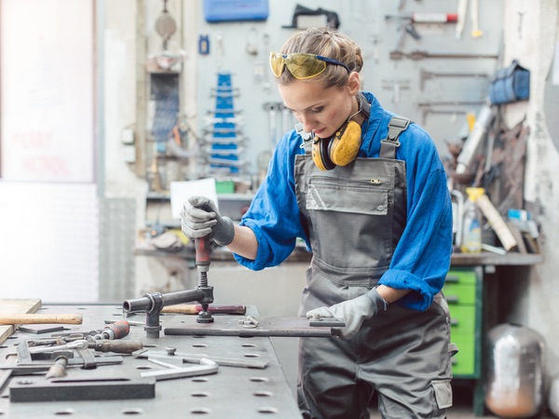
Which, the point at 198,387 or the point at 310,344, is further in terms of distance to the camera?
the point at 310,344

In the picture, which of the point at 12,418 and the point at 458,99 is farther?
the point at 458,99

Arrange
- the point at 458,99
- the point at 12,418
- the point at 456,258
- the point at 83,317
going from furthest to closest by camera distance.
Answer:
the point at 458,99 → the point at 456,258 → the point at 83,317 → the point at 12,418

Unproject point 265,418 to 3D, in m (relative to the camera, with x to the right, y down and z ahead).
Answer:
(-0.02, 0.33, 1.14)

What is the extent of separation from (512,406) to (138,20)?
9.46 feet

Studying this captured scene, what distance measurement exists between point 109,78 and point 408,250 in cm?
289

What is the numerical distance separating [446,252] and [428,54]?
8.96ft

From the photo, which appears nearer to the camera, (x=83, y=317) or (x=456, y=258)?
(x=83, y=317)

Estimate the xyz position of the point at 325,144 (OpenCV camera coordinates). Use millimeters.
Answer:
(112, -158, 1775)

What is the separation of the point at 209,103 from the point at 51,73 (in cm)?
99

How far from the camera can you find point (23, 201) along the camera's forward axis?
433 cm

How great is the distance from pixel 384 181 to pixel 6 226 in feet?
10.2

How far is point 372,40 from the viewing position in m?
4.21

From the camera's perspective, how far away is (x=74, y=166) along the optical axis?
175 inches

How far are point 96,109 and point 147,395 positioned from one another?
336 cm

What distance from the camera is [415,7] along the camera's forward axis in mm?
4219

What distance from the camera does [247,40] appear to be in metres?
4.19

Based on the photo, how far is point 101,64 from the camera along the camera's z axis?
4137 millimetres

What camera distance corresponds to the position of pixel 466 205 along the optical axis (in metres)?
3.84

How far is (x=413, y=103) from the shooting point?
13.9ft

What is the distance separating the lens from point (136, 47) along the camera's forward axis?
13.6ft

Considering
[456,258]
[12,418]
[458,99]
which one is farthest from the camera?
[458,99]

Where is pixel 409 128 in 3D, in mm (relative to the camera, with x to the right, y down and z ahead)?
(317, -197, 1781)
